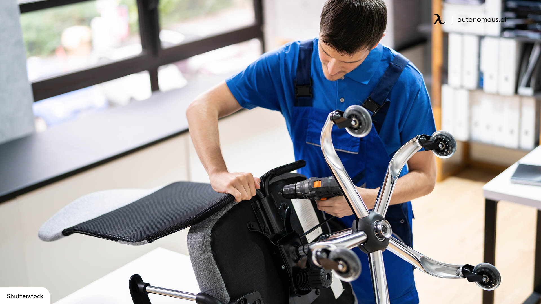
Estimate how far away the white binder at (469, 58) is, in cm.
329.3
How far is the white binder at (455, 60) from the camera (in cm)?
334.8
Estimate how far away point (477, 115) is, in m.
3.445
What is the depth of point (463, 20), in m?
3.189
